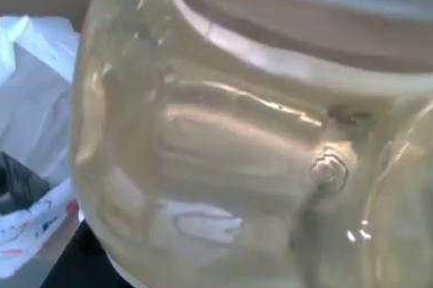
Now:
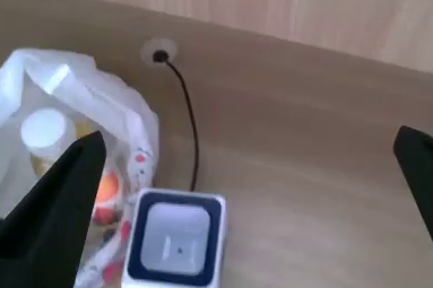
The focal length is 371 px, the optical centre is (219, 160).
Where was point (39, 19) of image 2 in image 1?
out of view
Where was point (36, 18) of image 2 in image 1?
out of view
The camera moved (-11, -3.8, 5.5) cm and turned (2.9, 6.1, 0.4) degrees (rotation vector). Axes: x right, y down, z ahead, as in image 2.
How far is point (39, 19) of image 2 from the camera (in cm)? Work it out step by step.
In image 1: out of view, so can't triangulate
Depth by eye ≈ 61.8 cm
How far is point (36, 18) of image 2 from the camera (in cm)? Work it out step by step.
In image 1: out of view, so can't triangulate
Depth by eye ≈ 62.0 cm
